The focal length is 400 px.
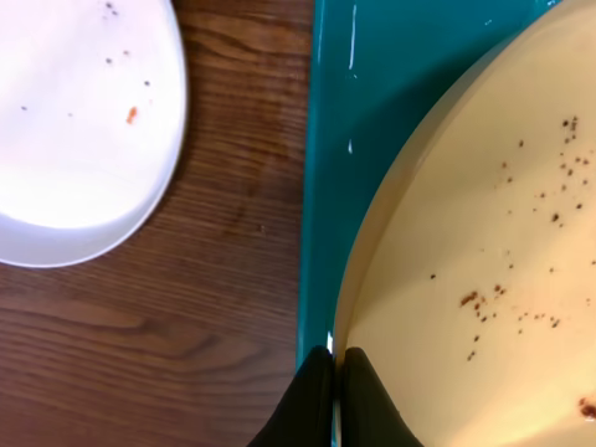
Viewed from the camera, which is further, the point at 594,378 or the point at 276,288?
the point at 276,288

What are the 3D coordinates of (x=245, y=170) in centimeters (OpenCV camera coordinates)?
(-2.5, -2.6, 19.9)

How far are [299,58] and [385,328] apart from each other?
12.5 centimetres

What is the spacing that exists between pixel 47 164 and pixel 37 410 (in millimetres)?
166

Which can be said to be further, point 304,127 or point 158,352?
point 158,352

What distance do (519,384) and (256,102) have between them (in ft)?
0.518

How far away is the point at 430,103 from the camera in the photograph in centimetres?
16.7

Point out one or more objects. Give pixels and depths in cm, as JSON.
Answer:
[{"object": "tray", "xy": [366, 75], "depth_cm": 17.1}]

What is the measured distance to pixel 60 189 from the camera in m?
0.225

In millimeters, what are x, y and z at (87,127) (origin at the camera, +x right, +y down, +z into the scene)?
(-104, -48, 210)

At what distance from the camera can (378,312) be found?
109 mm

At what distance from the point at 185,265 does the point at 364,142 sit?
115 mm

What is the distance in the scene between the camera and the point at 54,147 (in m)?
0.218

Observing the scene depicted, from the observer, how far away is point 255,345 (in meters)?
0.224

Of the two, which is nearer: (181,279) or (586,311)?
(586,311)

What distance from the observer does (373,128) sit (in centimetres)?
17.5

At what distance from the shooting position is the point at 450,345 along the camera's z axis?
0.393 ft

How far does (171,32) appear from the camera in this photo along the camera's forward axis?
18.6 cm
